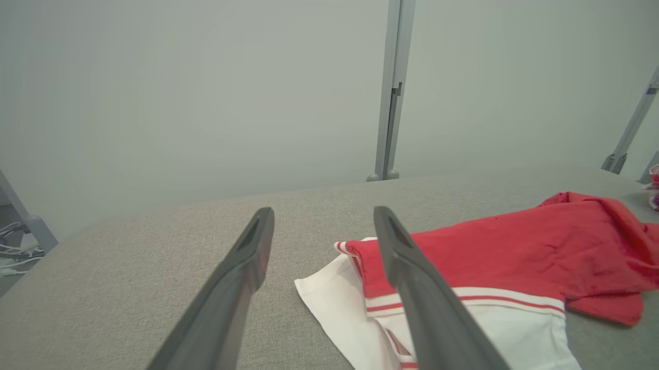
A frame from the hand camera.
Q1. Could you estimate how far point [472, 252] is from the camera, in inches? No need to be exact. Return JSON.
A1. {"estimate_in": 9}

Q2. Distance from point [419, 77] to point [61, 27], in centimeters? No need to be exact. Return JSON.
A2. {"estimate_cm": 82}

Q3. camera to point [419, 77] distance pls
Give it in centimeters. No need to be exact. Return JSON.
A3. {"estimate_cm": 69}

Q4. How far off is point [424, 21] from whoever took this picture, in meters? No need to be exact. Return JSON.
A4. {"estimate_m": 0.62}

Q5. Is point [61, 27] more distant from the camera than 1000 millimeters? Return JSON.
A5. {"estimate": false}

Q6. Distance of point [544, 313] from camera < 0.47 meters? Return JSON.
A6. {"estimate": true}

